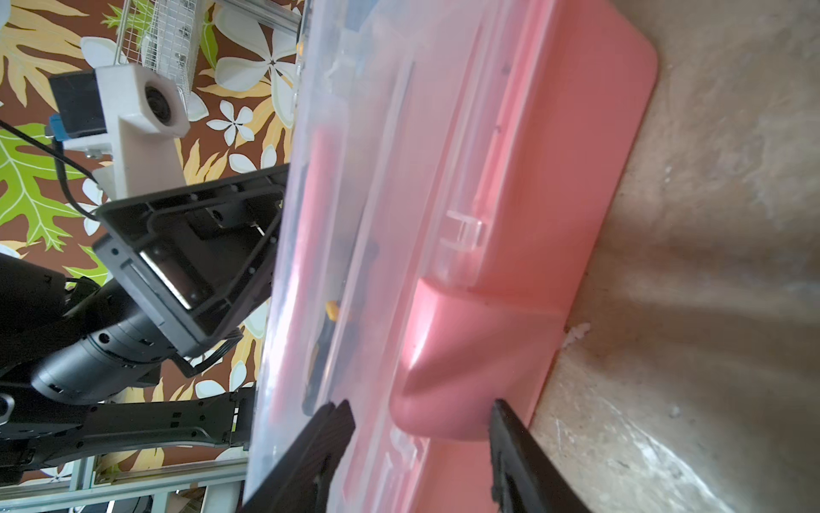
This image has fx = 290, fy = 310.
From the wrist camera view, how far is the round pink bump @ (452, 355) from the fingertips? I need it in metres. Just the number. 0.025
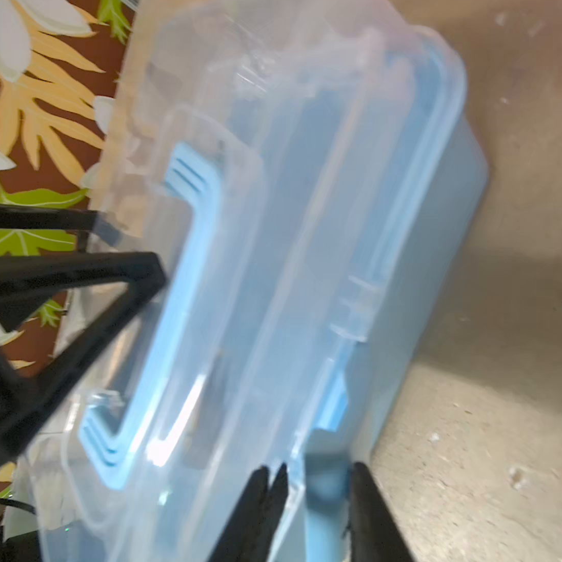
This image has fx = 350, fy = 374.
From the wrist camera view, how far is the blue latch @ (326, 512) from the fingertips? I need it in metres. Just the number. 0.008
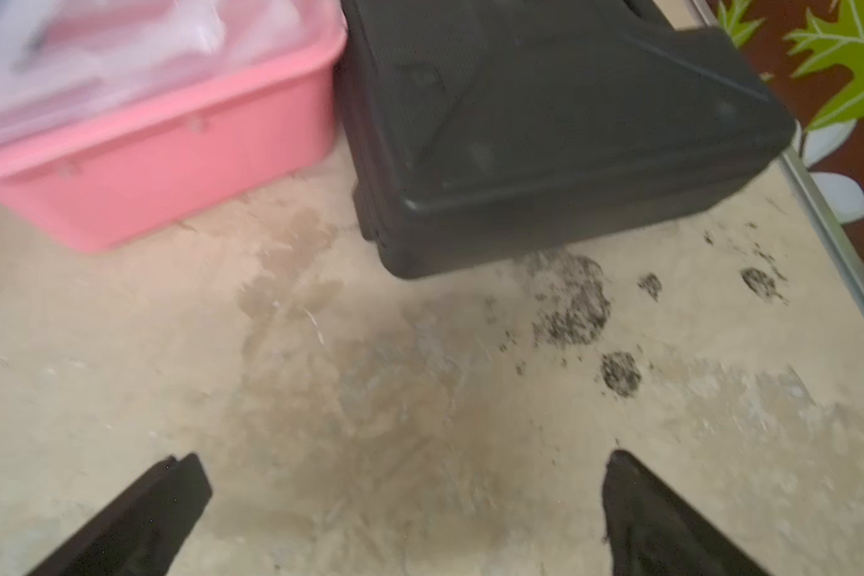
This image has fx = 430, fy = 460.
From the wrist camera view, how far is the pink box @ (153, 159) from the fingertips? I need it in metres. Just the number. 0.145
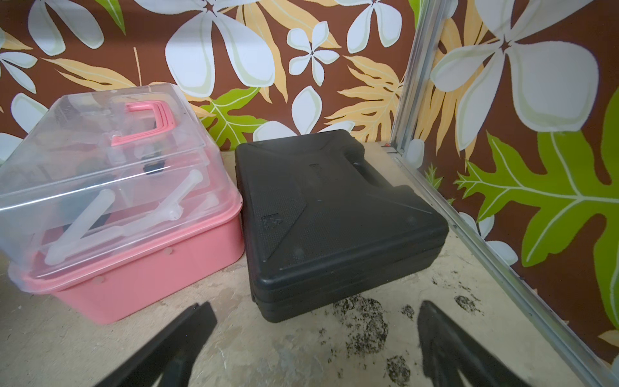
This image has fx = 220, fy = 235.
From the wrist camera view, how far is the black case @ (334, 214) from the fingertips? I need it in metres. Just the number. 0.124
